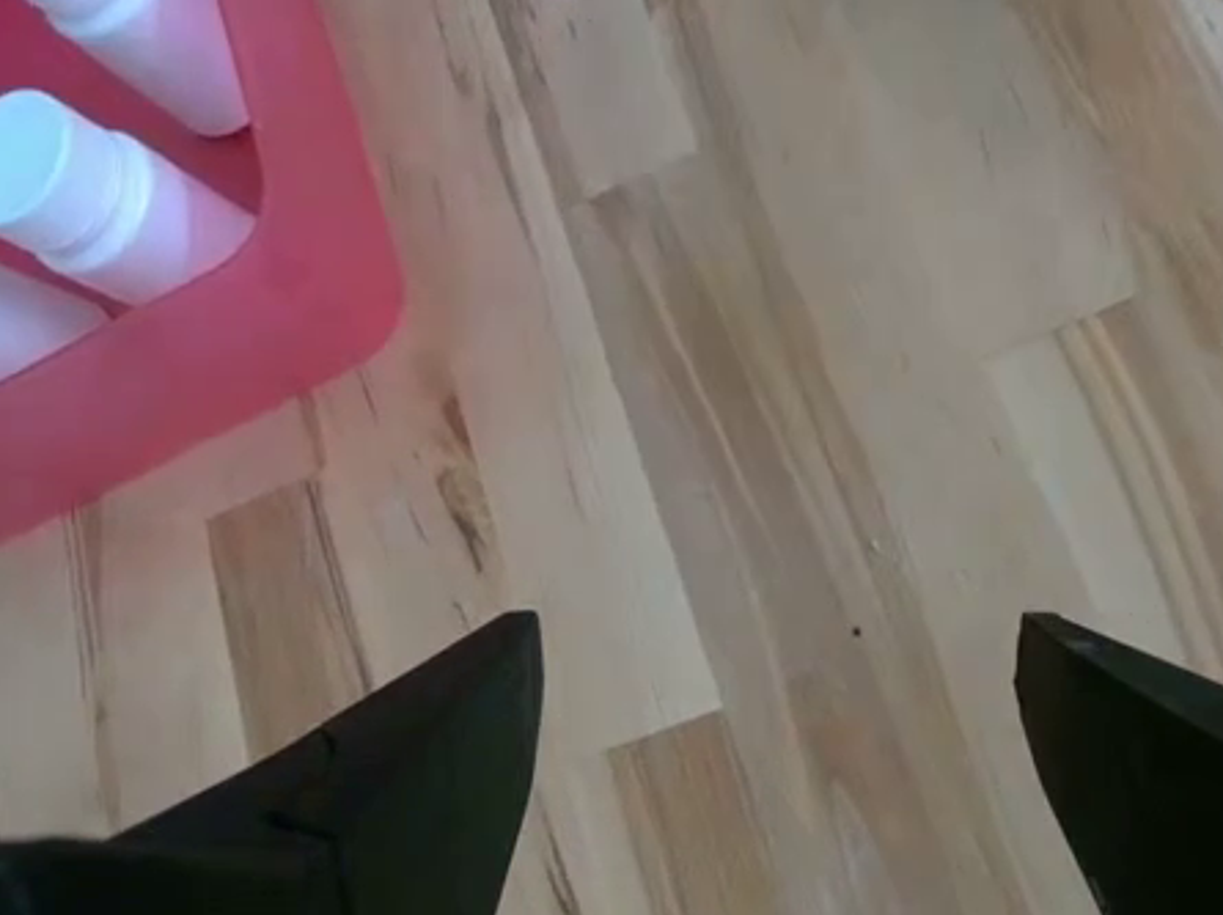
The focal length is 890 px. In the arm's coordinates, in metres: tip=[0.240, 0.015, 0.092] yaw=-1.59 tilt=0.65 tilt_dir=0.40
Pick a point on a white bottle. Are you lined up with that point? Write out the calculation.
White bottle: at (61, 185)
Going straight down, the gripper lands at: (888, 671)
Gap right in the image ~ -0.180 m
Gap up in the image ~ 0.114 m
Image right, in the arm's axes = (cos(yaw), sin(yaw)) = (cos(-1.59), sin(-1.59)) = (-0.019, -1.000)
Image up, in the arm's axes = (-sin(yaw), cos(yaw)) = (1.000, -0.019)
Move = gap right * image right + gap up * image up = -0.180 * (-0.019, -1.000) + 0.114 * (1.000, -0.019) = (0.117, 0.178) m
Goal = tip + move = (0.240, 0.015) + (0.117, 0.178) = (0.357, 0.193) m
Distance to move = sqrt(0.117**2 + 0.178**2) = 0.213 m
Lined up (within 0.02 m)? 0.213 >= 0.02, so no
